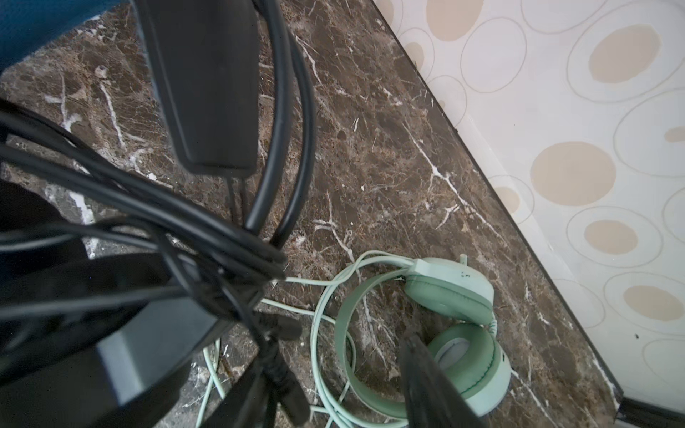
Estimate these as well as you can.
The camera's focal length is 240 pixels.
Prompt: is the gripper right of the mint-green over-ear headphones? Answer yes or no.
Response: no

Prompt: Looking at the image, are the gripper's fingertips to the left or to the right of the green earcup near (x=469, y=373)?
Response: left

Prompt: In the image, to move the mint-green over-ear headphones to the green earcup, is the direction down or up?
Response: down

